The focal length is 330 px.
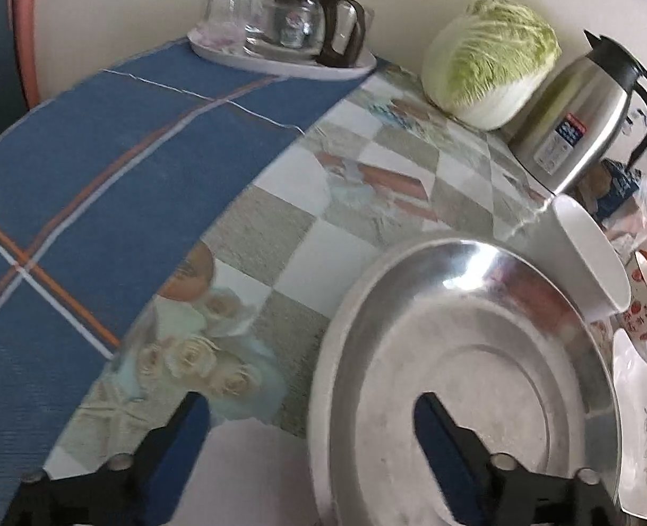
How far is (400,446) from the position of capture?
0.132m

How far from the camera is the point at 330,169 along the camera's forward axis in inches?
9.36

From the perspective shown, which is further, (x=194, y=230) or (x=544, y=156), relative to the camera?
(x=544, y=156)

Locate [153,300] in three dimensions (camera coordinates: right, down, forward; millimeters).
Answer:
(-83, 16, 143)

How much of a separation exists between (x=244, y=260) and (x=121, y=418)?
0.101 meters

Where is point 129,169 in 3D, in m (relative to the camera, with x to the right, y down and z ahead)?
(-0.131, -0.070, 0.191)

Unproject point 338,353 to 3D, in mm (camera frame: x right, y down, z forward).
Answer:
(6, 34, 119)

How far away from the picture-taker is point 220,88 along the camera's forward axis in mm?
284

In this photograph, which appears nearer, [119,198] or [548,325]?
[119,198]

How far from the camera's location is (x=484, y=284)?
20.0 centimetres

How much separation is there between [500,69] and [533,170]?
163 mm

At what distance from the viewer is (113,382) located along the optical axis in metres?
0.114

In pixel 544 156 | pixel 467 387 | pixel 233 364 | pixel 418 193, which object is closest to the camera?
pixel 233 364

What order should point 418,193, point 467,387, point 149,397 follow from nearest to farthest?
point 149,397, point 467,387, point 418,193

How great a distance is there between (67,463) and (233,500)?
76mm

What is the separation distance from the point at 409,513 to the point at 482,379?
0.294 feet

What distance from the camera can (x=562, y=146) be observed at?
1.127 feet

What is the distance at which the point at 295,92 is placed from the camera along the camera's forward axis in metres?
0.309

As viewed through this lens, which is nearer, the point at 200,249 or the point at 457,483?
the point at 457,483

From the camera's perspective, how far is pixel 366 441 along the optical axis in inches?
5.12

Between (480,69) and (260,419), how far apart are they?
41.6cm

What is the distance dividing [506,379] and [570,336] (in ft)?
0.238

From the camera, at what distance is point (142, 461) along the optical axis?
0.196 ft
